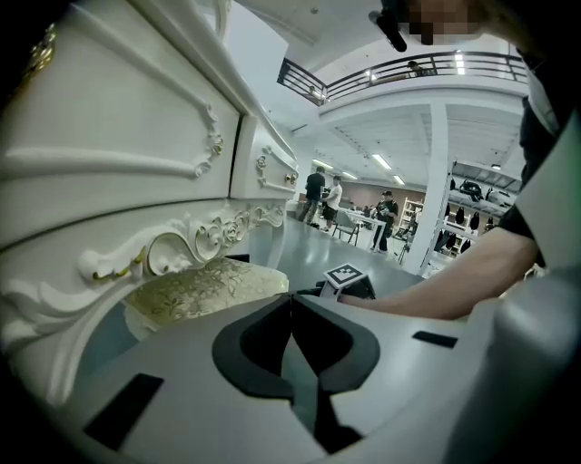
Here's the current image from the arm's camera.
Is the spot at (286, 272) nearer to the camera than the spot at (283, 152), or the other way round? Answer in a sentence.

The spot at (283, 152) is nearer the lens.

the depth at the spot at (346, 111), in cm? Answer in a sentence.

It's roughly 208 cm from the lens.

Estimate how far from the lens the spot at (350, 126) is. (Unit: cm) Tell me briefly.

Approximately 269 cm.

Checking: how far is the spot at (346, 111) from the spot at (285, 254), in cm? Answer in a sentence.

My estimate is 291 cm.

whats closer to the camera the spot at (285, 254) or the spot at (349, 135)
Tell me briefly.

Closer: the spot at (285, 254)

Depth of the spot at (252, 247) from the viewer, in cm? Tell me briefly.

Looks like 149 cm.

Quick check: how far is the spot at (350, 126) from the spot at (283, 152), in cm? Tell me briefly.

364 cm

